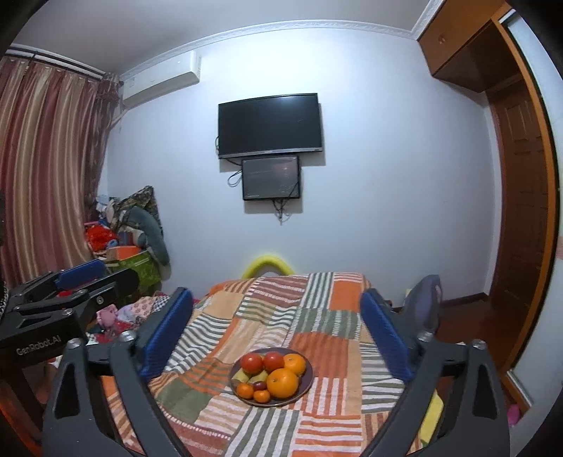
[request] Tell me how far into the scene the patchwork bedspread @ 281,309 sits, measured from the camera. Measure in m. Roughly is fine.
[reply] around 0.71 meters
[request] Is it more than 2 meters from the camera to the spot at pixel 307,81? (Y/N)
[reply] N
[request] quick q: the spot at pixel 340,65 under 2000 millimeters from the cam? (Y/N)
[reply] Y
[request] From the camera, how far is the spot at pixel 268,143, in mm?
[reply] around 1382 millimeters
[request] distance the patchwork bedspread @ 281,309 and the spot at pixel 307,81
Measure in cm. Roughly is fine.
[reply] around 154 centimeters
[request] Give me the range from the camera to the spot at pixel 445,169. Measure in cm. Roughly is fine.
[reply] around 126 centimeters
